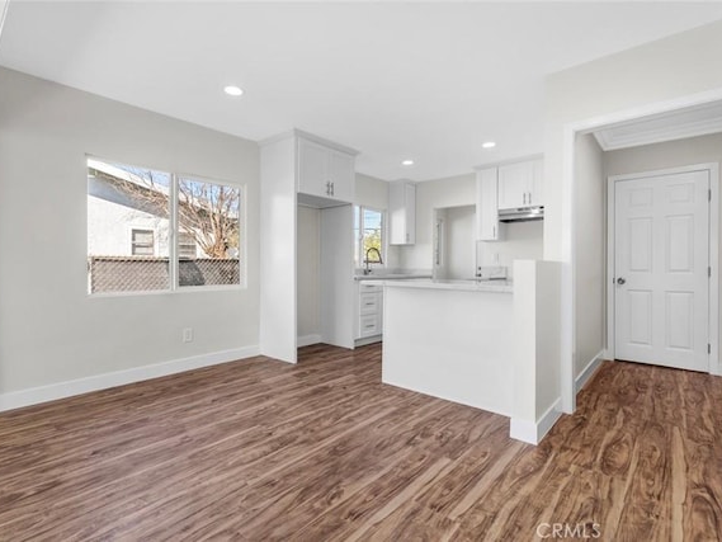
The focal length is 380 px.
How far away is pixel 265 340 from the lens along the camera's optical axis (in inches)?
177

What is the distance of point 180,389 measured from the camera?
10.9 ft

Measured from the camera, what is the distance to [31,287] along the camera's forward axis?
9.43ft

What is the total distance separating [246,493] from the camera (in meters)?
1.82

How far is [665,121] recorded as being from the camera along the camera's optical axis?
12.2 feet

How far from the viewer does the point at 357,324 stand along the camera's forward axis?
16.9 ft

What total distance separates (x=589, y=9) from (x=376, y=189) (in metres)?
4.32

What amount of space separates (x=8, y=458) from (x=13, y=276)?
1409 mm

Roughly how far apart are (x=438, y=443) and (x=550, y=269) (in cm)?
141

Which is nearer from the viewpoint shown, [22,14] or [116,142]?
[22,14]

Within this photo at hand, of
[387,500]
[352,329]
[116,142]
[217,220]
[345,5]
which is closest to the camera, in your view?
[387,500]

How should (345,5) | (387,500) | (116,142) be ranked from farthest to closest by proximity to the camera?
(116,142) > (345,5) > (387,500)

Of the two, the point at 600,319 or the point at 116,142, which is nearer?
the point at 116,142

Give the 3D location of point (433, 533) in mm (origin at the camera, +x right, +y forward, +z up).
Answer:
(297, 1576, -1090)

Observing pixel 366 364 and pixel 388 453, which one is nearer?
pixel 388 453

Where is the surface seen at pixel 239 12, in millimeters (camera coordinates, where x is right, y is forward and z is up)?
(-710, 2165, 1501)

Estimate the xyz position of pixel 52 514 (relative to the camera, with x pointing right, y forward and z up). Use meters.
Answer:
(-1.38, 1.63, -1.09)

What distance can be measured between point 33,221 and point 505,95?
158 inches

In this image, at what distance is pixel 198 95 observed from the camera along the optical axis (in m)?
3.24

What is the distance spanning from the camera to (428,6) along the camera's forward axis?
215 cm

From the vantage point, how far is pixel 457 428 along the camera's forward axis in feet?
8.53

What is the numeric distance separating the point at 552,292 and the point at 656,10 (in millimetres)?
1753

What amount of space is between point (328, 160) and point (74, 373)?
3302 millimetres
